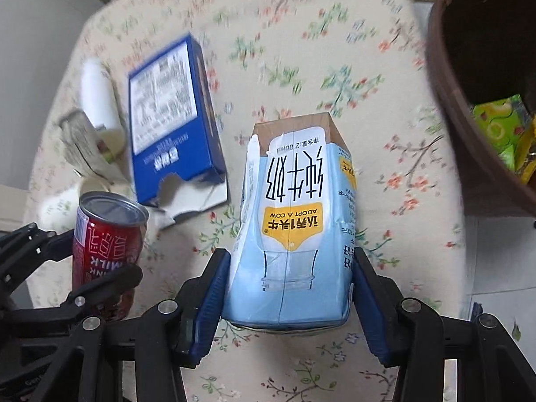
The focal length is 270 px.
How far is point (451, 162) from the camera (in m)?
0.174
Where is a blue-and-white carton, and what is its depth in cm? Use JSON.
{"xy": [293, 248], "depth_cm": 10.6}
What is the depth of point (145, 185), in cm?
21.5
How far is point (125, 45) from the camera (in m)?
0.302
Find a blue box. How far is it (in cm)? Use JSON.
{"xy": [171, 114], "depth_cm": 21.8}
